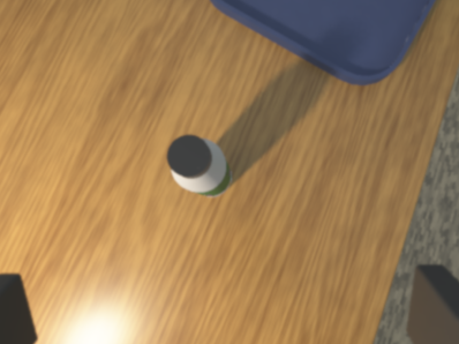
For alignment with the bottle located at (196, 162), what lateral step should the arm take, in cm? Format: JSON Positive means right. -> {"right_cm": -3.0}
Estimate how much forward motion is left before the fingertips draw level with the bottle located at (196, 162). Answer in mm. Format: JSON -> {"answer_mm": 145}
